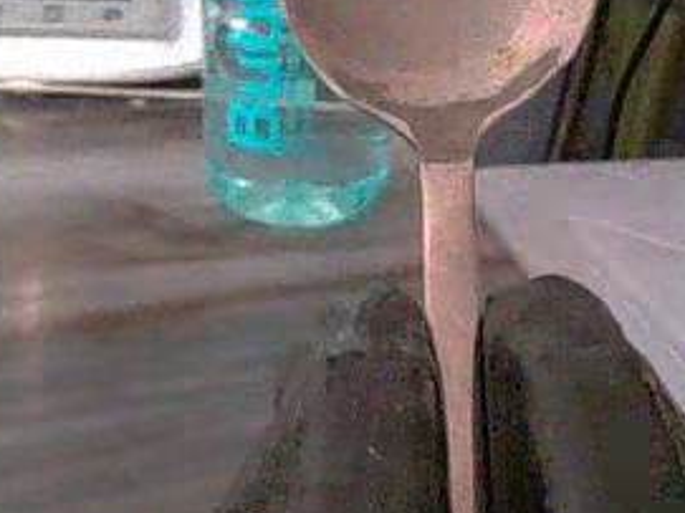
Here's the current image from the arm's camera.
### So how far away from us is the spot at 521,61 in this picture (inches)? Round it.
5 inches

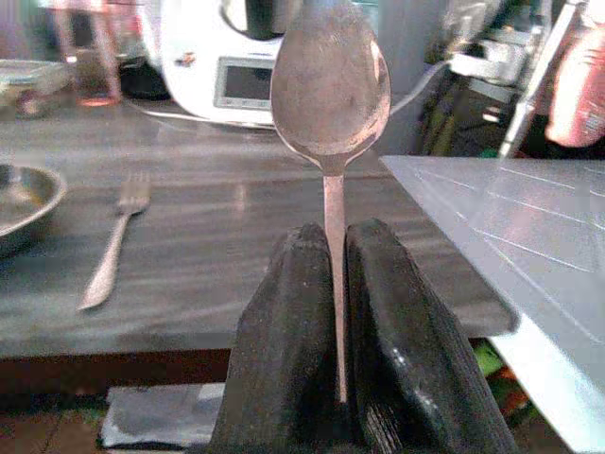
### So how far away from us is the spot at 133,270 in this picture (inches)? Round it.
11 inches

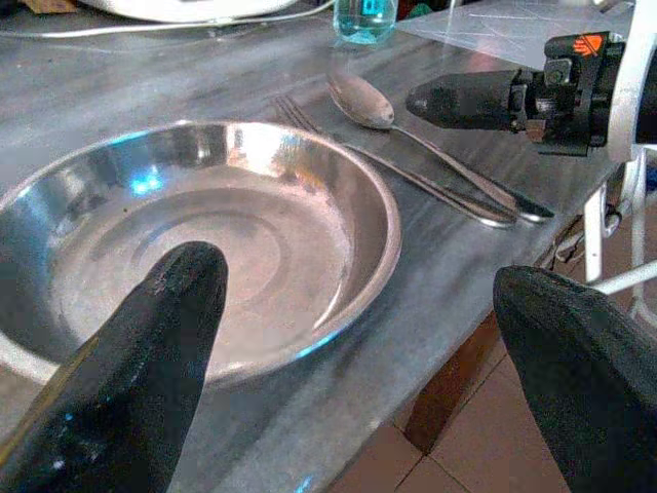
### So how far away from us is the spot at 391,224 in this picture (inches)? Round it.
7 inches

